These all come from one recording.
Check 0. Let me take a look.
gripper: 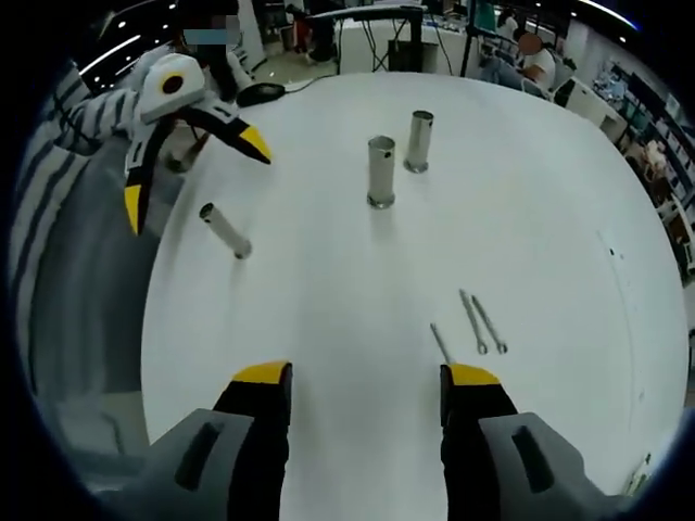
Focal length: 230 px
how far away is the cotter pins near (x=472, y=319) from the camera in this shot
153 mm
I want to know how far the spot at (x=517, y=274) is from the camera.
165 mm
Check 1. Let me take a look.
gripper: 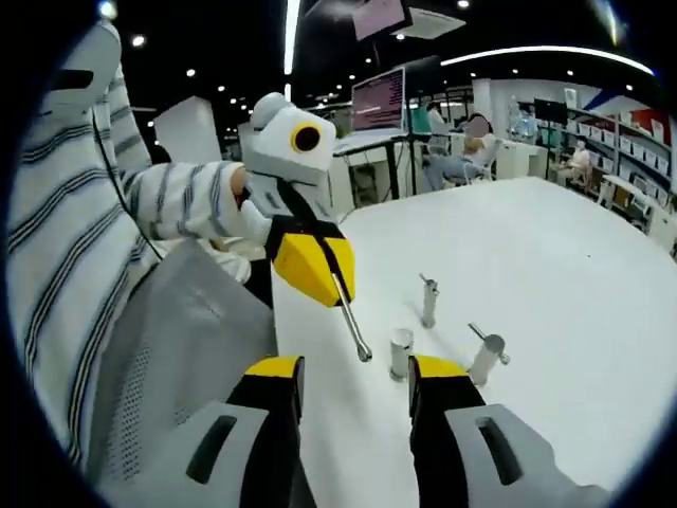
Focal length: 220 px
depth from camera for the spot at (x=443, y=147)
2345 mm
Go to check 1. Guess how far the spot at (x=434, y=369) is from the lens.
87 mm
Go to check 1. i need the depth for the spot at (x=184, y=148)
2986 mm
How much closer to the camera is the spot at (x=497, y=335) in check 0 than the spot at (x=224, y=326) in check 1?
87 mm
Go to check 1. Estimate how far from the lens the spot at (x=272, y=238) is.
139 mm
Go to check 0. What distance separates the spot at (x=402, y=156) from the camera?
231 mm
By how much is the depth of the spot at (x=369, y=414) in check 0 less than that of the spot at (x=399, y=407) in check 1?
41 mm
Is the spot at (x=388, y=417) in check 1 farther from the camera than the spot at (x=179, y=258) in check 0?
no
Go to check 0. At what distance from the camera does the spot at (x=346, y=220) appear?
198 mm
